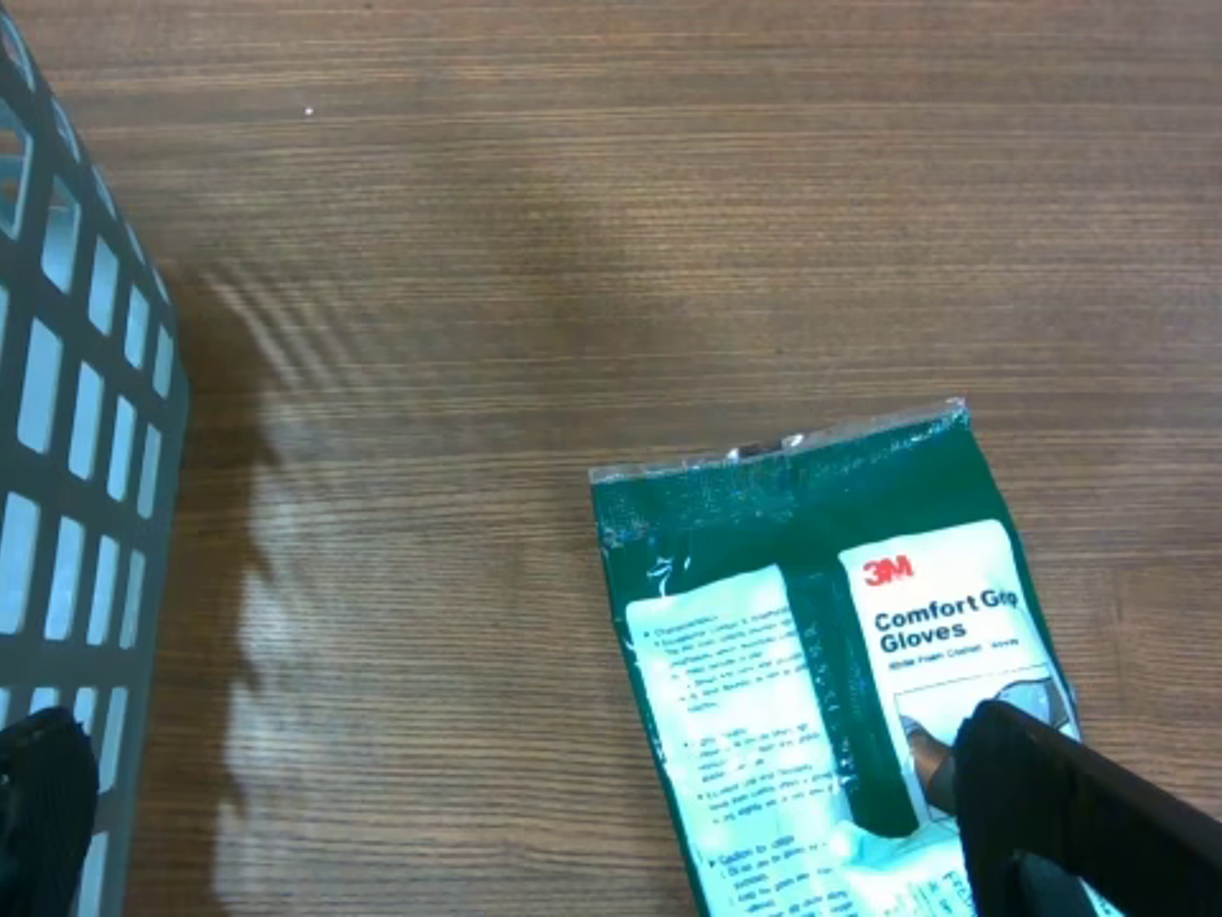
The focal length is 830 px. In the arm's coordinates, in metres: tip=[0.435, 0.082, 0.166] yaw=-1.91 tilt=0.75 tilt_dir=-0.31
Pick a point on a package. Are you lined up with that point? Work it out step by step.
Package: pixel (826, 602)
Where the gripper would land if it went straight down: (534, 724)
Offset right in the image ~ 0.092 m
Offset up in the image ~ 0.038 m
Image right, in the arm's axes = (cos(yaw), sin(yaw)) = (cos(-1.91), sin(-1.91)) = (-0.333, -0.943)
Image up, in the arm's axes = (-sin(yaw), cos(yaw)) = (0.943, -0.333)
Move = offset right * image right + offset up * image up = 0.092 * (-0.333, -0.943) + 0.038 * (0.943, -0.333) = (0.005, -0.099) m
Goal = tip + move = (0.435, 0.082) + (0.005, -0.099) = (0.440, -0.017) m
Length of the move = sqrt(0.005**2 + (-0.099)**2) = 0.099 m
Lined up (within 0.02 m)? 0.099 >= 0.02, so no
